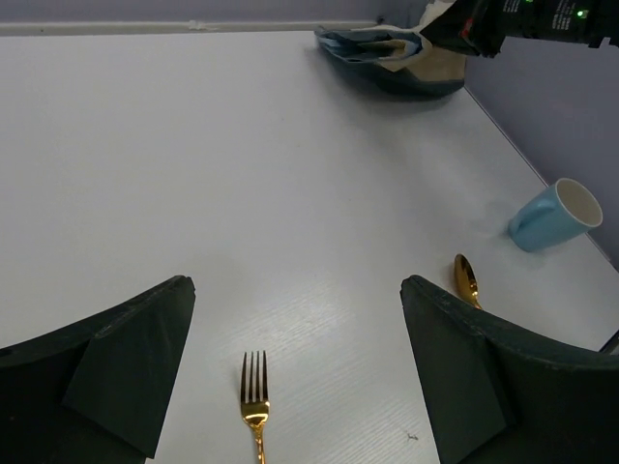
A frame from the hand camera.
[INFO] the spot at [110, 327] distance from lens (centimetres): 9.1
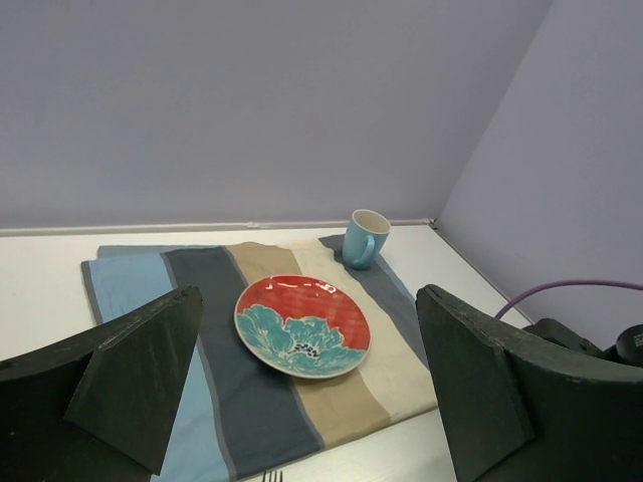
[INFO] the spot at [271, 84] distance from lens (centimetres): 67.4
